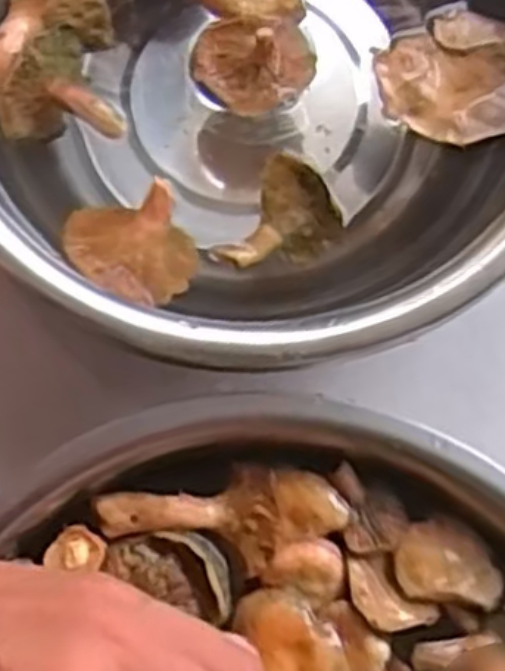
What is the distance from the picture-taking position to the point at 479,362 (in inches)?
21.71

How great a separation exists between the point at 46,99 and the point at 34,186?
61mm

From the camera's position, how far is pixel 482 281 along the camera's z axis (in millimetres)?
425

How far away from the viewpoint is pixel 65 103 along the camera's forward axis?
0.471m

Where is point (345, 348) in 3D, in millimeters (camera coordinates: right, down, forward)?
(38, 4, 416)

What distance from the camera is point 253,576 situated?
439 millimetres

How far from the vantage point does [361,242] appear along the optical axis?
509 mm

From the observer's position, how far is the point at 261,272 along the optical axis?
502 millimetres

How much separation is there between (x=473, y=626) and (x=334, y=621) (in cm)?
5.9

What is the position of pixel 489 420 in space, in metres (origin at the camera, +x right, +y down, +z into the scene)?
(0.126, 0.043, 0.540)

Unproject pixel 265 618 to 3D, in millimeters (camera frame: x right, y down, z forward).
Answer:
(4, 121, 436)

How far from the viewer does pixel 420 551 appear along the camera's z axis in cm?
44.3

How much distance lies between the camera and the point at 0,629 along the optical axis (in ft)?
0.903

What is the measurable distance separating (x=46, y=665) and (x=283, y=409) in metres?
0.186

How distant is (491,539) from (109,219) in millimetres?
225

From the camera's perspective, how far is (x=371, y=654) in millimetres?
434

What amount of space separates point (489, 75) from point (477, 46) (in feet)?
0.052

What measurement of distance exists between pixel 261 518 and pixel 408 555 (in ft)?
0.215
